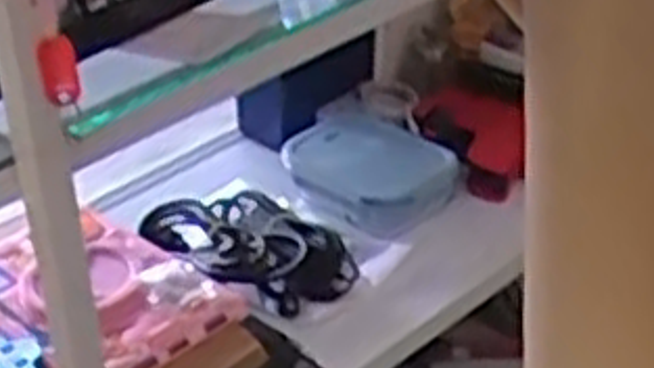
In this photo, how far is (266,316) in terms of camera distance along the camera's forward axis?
117.9 cm

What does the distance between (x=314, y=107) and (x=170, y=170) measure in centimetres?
17.6

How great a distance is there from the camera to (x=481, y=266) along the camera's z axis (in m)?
1.234

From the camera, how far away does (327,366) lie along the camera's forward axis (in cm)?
114.3

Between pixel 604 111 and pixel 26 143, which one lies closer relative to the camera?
pixel 604 111

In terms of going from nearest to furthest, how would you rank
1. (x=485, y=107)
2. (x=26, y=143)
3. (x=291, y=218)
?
(x=26, y=143) → (x=291, y=218) → (x=485, y=107)

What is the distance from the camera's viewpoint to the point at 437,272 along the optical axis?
4.042 feet

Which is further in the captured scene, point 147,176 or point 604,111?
point 147,176

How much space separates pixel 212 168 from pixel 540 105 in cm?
126.1

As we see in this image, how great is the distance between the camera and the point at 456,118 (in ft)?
4.621

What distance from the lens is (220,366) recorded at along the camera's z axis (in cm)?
110.8

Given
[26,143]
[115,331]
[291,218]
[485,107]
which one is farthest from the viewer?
[485,107]

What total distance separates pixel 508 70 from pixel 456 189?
0.212 meters

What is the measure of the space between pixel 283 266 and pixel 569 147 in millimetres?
981

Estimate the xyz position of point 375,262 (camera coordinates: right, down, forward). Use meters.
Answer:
(0.046, 0.076, 1.250)

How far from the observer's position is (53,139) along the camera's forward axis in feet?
2.750

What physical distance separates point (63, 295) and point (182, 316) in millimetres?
212

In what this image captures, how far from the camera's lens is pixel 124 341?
1.096 m

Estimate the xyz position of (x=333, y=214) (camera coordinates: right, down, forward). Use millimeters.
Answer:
(6, 31, 1325)

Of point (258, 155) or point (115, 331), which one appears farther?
point (258, 155)

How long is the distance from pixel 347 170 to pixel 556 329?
1116mm

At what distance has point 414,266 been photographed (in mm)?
1244

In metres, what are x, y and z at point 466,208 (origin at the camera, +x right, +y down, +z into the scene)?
(0.141, 0.024, 1.299)
